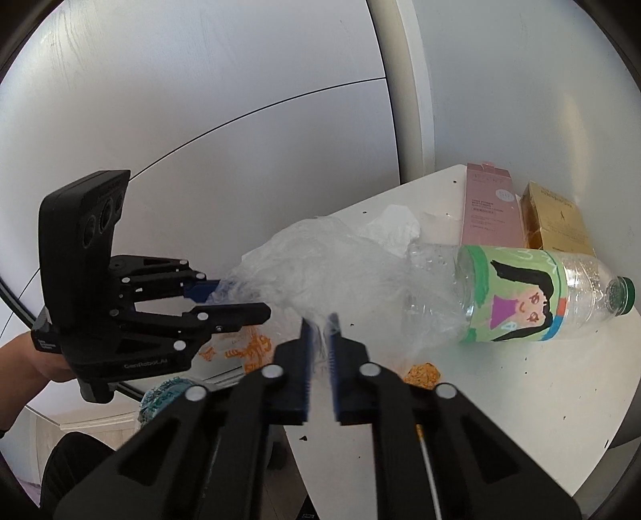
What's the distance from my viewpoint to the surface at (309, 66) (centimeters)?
Roughly 24.5cm from the viewpoint.

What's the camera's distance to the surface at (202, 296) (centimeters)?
Roughly 16.1cm.

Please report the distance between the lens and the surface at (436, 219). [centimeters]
Its depth is about 24.7cm.

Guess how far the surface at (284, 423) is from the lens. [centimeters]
Roughly 6.1cm from the viewpoint.

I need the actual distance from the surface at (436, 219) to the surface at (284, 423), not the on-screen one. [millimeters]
I get 254mm.

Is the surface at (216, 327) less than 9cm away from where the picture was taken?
no

